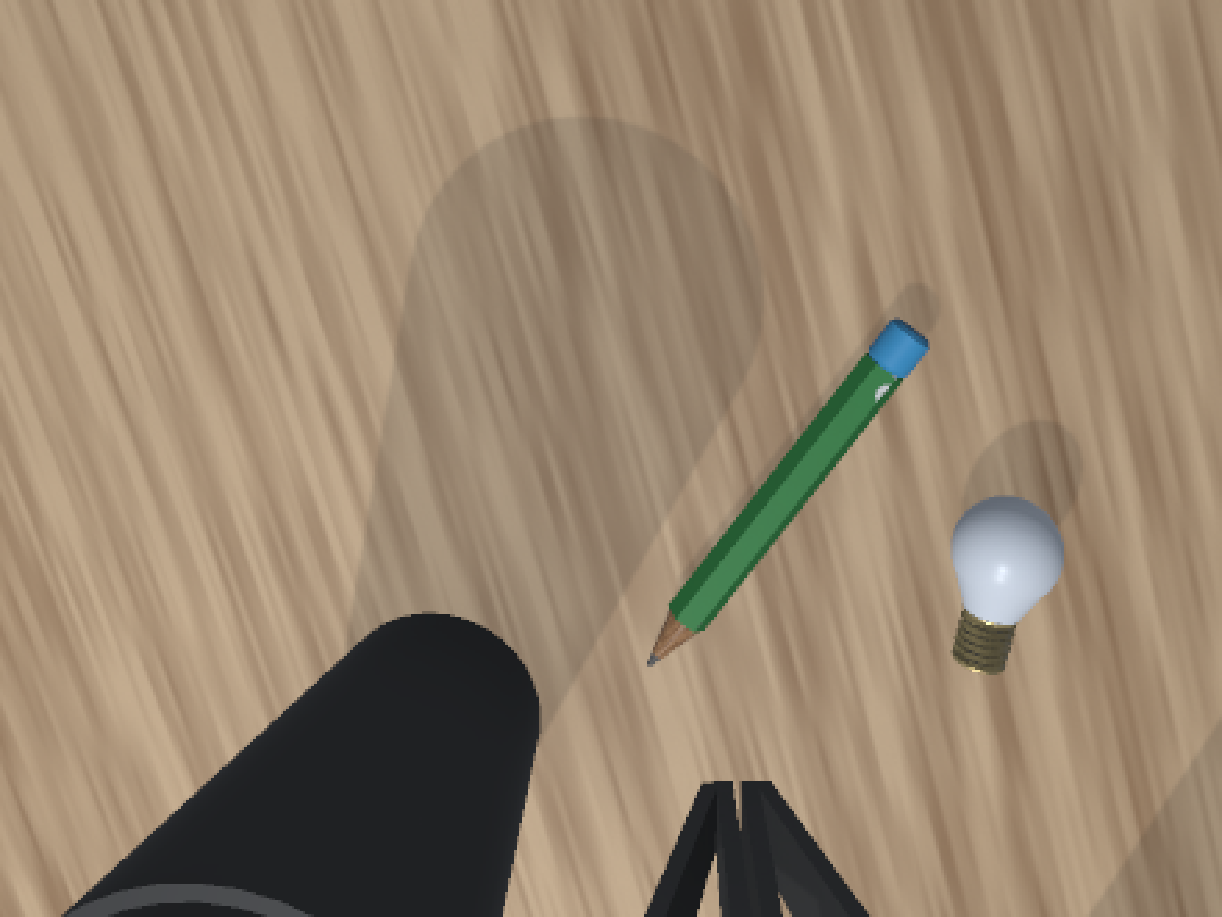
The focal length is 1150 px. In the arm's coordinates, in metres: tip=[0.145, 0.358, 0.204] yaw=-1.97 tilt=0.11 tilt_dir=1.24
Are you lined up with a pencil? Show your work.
Pencil: pixel (792, 484)
Going straight down, the gripper lands at: (758, 472)
Error right in the picture ≈ 0.009 m
Error up in the picture ≈ 0.000 m
Picture right, in the arm's axes = (cos(yaw), sin(yaw)) = (cos(-1.97), sin(-1.97)) = (-0.389, -0.921)
Picture up, in the arm's axes = (-sin(yaw), cos(yaw)) = (0.921, -0.389)
Move = error right × picture right + error up × picture up = 0.009 × (-0.389, -0.921) + 0.000 × (0.921, -0.389) = (-0.004, -0.008) m
Goal = tip + move = (0.145, 0.358) + (-0.004, -0.008) = (0.141, 0.350) m
Distance to move = √((-0.004)² + (-0.008)²) = 0.009 m
Lined up (within 0.02 m)? 0.009 < 0.02, so yes
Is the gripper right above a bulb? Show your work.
Bulb: pixel (1001, 576)
Going straight down, the gripper lands at: (758, 472)
Error right in the picture ≈ 0.050 m
Error up in the picture ≈ -0.014 m
Picture right, in the arm's axes = (cos(yaw), sin(yaw)) = (cos(-1.97), sin(-1.97)) = (-0.389, -0.921)
Picture up, in the arm's axes = (-sin(yaw), cos(yaw)) = (0.921, -0.389)
Move = error right × picture right + error up × picture up = 0.050 × (-0.389, -0.921) + (-0.014) × (0.921, -0.389) = (-0.032, -0.041) m
Goal = tip + move = (0.145, 0.358) + (-0.032, -0.041) = (0.113, 0.317) m
Distance to move = √((-0.032)² + (-0.041)²) = 0.052 m
Lined up (within 0.02 m)? 0.052 ≥ 0.02, so no
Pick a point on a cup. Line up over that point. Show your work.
Cup: pixel (331, 835)
Going straight down, the gripper lands at: (758, 472)
Error right in the picture ≈ -0.064 m
Error up in the picture ≈ -0.031 m
Picture right, in the arm's axes = (cos(yaw), sin(yaw)) = (cos(-1.97), sin(-1.97)) = (-0.389, -0.921)
Picture up, in the arm's axes = (-sin(yaw), cos(yaw)) = (0.921, -0.389)
Move = error right × picture right + error up × picture up = -0.064 × (-0.389, -0.921) + (-0.031) × (0.921, -0.389) = (-0.004, 0.071) m
Goal = tip + move = (0.145, 0.358) + (-0.004, 0.071) = (0.141, 0.429) m
Distance to move = √((-0.004)² + 0.071²) = 0.071 m
Lined up already (within 0.02 m)? 0.071 ≥ 0.02, so no
